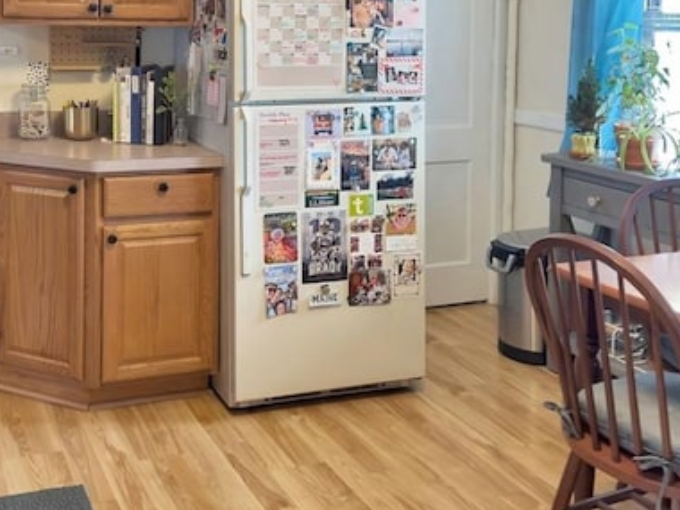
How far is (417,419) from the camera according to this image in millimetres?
3749

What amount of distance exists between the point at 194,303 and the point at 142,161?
21.6 inches

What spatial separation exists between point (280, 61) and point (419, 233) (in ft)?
2.77

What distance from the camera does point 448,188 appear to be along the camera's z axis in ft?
16.4

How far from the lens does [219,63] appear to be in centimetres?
362

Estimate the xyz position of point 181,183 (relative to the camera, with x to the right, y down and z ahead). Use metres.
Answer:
(-0.55, -0.25, 3.65)

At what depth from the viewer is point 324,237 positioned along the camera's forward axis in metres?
3.73

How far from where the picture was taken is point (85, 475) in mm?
3193

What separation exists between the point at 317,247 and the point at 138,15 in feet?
3.57

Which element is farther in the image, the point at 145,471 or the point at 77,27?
the point at 77,27

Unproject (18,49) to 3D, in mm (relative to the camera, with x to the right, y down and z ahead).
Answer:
(-1246, -796, 3979)

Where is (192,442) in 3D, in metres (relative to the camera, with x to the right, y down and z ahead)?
(-0.49, 0.61, 3.47)

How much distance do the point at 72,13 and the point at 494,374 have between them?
213cm

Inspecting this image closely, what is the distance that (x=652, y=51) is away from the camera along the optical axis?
12.5 ft

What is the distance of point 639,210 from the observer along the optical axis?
3645mm

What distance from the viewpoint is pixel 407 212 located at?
152 inches

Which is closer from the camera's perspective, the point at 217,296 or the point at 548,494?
the point at 548,494

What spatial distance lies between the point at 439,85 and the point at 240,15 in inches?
63.6

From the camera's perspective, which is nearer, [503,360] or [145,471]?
[145,471]

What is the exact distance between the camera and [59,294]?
3675 mm

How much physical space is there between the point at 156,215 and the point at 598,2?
1907 millimetres
